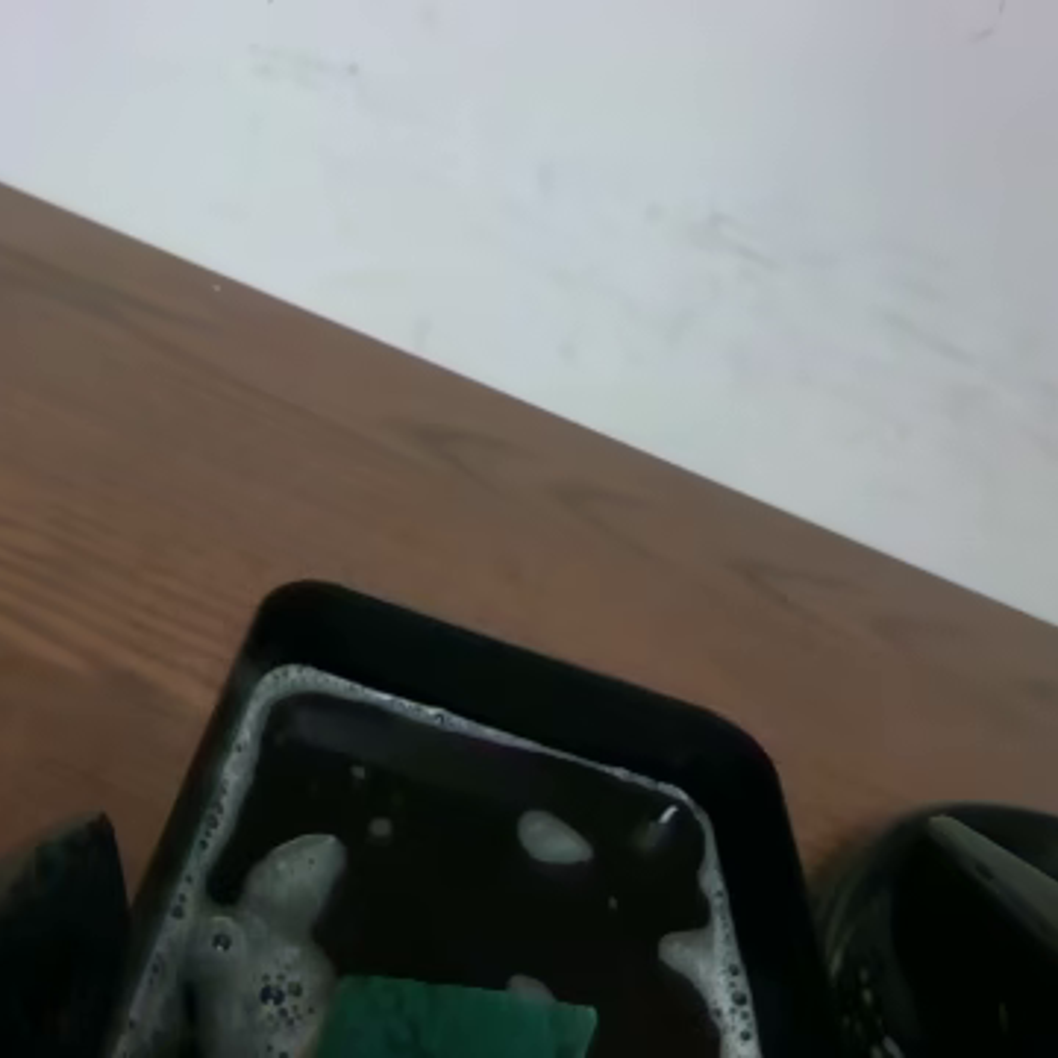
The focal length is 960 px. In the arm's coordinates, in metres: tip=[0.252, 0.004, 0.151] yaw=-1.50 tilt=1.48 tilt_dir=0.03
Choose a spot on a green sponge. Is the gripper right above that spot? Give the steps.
Green sponge: at (404, 1015)
Spot straight below the gripper: below the picture
Gap right in the picture ~ 0.029 m
Gap up in the picture ~ 0.066 m
Picture right, in the arm's axes = (cos(yaw), sin(yaw)) = (cos(-1.50), sin(-1.50)) = (0.071, -0.997)
Picture up, in the arm's axes = (-sin(yaw), cos(yaw)) = (0.997, 0.071)
Move = gap right * picture right + gap up * picture up = 0.029 * (0.071, -0.997) + 0.066 * (0.997, 0.071) = (0.068, -0.024) m
New position = tip + move = (0.252, 0.004) + (0.068, -0.024) = (0.320, -0.020) m
Length of the move = sqrt(0.068**2 + (-0.024)**2) = 0.072 m
Lined up (within 0.02 m)? 0.072 >= 0.02, so no
